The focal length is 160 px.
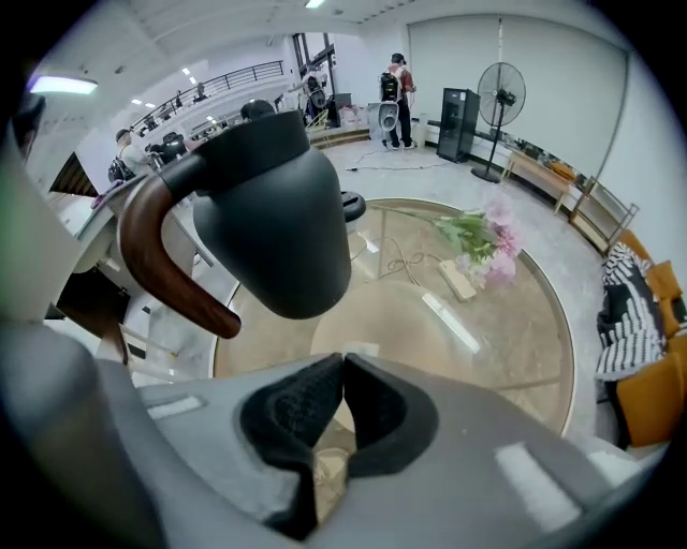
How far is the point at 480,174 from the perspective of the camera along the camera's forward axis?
1531 millimetres

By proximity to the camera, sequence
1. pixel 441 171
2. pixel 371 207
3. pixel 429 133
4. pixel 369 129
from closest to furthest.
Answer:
pixel 371 207 < pixel 441 171 < pixel 429 133 < pixel 369 129

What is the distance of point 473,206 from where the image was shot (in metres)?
1.10

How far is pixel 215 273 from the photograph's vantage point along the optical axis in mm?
983

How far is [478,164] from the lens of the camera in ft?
6.11

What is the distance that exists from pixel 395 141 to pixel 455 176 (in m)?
1.43

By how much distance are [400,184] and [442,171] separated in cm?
82.0

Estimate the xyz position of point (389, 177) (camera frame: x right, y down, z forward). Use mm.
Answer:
(495, -1032, 1543)

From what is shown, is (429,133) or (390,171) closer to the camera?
(390,171)

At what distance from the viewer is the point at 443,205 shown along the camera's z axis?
33.4 centimetres

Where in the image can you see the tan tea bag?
(325, 463)

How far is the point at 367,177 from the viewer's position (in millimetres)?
1582

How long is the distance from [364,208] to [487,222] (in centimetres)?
19.6

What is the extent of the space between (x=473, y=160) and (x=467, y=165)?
0.58 metres

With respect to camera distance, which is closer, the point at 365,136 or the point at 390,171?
the point at 390,171

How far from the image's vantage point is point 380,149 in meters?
2.39

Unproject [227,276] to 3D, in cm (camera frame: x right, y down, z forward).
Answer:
(-78.0, 1.7, 95.0)

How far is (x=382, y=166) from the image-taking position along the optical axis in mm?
1771
